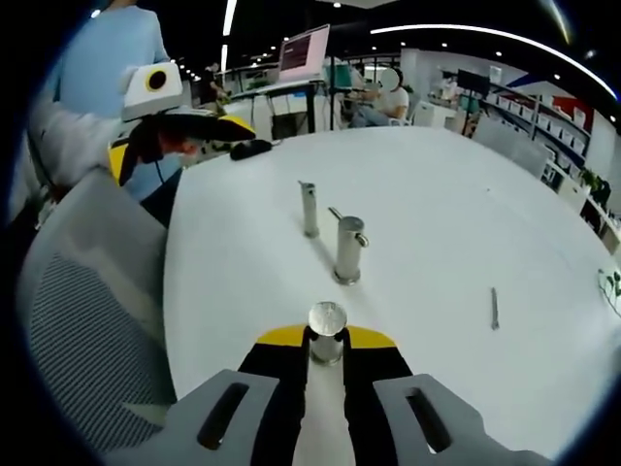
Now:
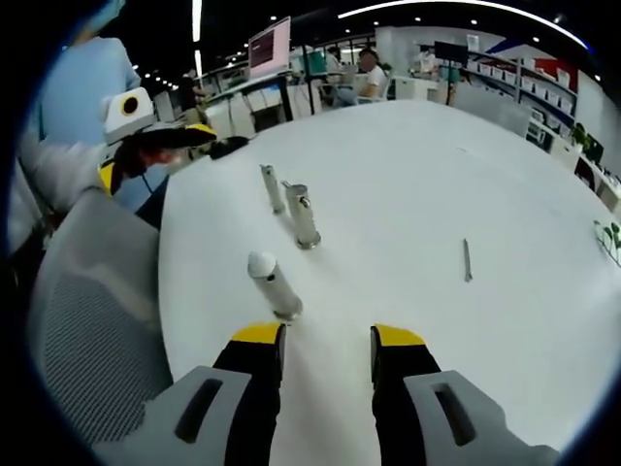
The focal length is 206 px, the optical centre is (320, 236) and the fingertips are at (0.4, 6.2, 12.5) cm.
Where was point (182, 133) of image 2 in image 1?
[213, 123]
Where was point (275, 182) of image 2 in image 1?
[314, 203]
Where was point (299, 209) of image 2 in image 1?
[350, 243]
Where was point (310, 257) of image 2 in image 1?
[349, 294]
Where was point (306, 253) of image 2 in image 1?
[343, 289]
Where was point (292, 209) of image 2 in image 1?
[340, 241]
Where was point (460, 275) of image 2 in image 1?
[486, 322]
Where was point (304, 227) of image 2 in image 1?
[345, 261]
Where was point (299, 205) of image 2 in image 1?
[352, 240]
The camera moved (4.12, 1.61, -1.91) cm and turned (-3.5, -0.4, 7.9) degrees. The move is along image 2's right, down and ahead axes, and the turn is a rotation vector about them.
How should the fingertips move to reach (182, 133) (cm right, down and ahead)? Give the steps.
In image 1: (213, 123)
Lens distortion: too large to triangulate
Depth by eye ≈ 18.7 cm
Right of the camera ≈ -16.9 cm
Down from the camera ≈ -12.7 cm
From the fingertips = (right, down, depth) − fingertips = (-16.9, -12.7, 18.7) − (0.4, 6.2, 12.5) = (-17.3, -18.9, 6.2) cm
Between the fingers? no
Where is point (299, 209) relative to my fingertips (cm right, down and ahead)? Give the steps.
In image 1: (350, 243)
Lens distortion: small
Corrected for the turn = (350, 243) rotated by (3.5, 0.4, -7.9) degrees = (351, 226)
Shift in x = 351 − 299 = 52 px
Pixels from centre = 351 − 320 = 31 px
Depth = (focal length × move right − pixels from centre × move ahead) ÷ shift = (206 × 4.12 − 31 × (-1.91)) ÷ 52 = (848.72 − (-59.21)) ÷ 52 = 907.93 ÷ 52 = 17.5 cm
Right of the camera = (x − centre x) × depth ÷ focal length = (299 − 320) × 17.5 ÷ 206 = -1.8 cm
Down from the camera = (y − centre y) × depth ÷ focal length = (209 − 236) × 17.5 ÷ 206 = -2.3 cm
From the fingertips = (right, down, depth) − fingertips = (-1.8, -2.3, 17.5) − (0.4, 6.2, 12.5) = (-2.2, -8.5, 5.0) cm
Between the fingers? no
